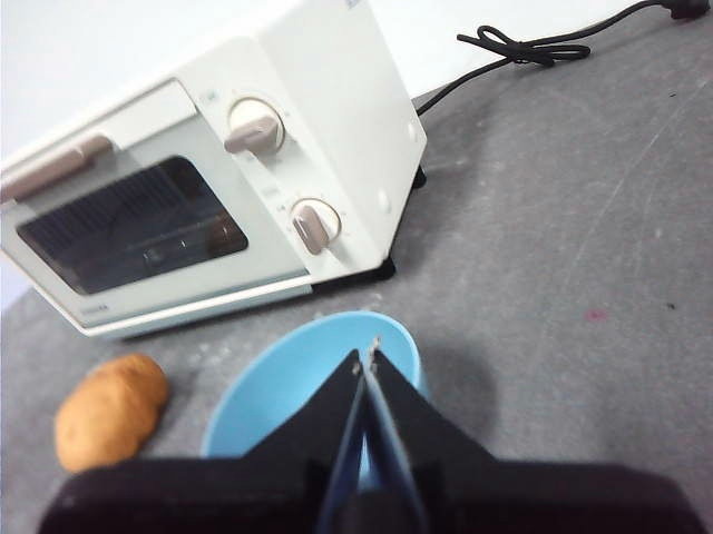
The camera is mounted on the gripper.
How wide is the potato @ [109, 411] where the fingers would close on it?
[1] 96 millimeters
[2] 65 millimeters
2
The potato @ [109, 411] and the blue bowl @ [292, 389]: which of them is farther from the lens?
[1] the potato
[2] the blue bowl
1
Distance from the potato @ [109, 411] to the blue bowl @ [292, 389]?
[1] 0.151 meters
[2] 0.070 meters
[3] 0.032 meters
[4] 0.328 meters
1
